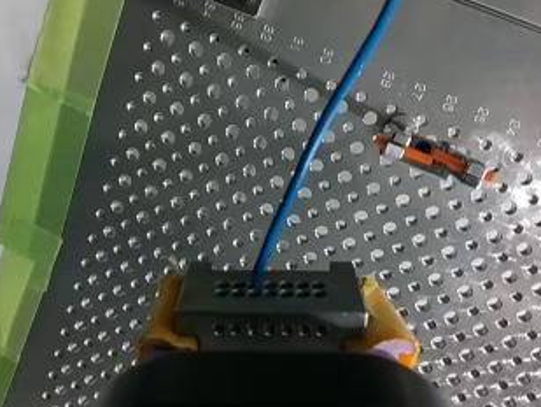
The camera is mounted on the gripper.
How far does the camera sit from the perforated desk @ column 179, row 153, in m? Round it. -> ~0.36 metres.
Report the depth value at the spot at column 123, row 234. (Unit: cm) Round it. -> ~38 centimetres.
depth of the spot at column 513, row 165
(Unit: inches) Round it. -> ~13 inches.
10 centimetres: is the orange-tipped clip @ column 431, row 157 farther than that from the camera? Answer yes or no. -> Yes.
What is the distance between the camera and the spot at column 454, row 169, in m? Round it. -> ~0.18 metres.
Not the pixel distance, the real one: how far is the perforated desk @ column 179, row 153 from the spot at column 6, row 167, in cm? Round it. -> ~13 centimetres.
